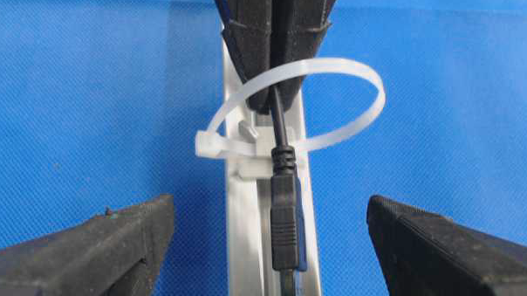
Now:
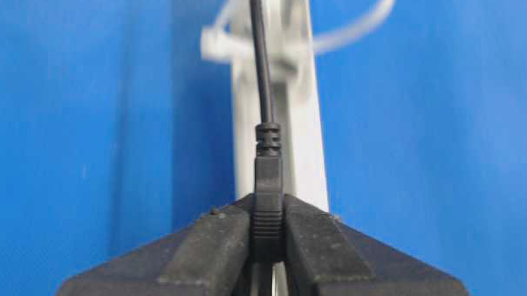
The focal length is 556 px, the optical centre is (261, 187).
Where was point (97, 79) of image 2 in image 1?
[91, 173]
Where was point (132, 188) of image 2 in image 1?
hidden
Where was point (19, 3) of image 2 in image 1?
[16, 96]
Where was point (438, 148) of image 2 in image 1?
hidden
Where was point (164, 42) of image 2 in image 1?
[159, 134]
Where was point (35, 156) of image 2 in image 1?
hidden
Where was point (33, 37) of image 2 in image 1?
[28, 130]
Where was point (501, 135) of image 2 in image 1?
[502, 229]
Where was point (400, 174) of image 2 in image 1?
hidden
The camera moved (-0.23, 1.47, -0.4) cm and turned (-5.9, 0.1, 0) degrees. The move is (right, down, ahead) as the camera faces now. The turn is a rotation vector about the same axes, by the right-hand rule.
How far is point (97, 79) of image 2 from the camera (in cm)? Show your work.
Match in image 1: (91, 173)
Lens distortion: small
With the camera's turn undone = (91, 173) rotated by (5.9, -0.1, 0) degrees = (89, 115)
Shift in y = 115 - 79 = 36 px
Pixels from centre = 115 - 187 = -72 px
Depth = (focal length × move down - pixels from centre × move ahead) / shift = (556 × 1.47 - (-72) × (-0.4)) / 36 = (817.32 - 28.8) / 36 = 788.52 / 36 = 21.9 cm
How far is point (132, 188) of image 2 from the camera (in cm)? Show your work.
Match in image 1: hidden, so can't triangulate
Depth by eye ≈ 20.0 cm
